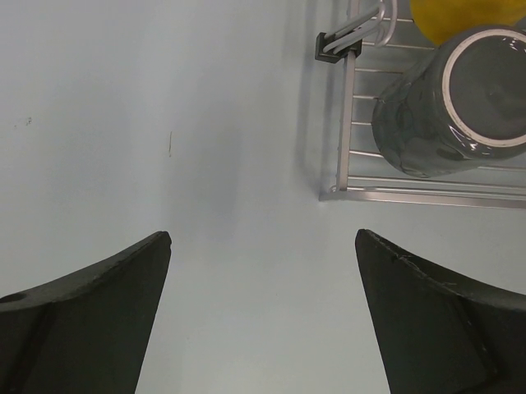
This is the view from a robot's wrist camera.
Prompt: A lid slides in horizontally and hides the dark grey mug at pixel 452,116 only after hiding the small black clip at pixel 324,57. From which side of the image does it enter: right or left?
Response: left

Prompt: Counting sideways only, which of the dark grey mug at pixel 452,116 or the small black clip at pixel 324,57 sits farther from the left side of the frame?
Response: the dark grey mug

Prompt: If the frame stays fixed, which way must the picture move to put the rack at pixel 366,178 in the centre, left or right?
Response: left

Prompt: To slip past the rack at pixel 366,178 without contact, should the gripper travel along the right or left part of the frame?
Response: left

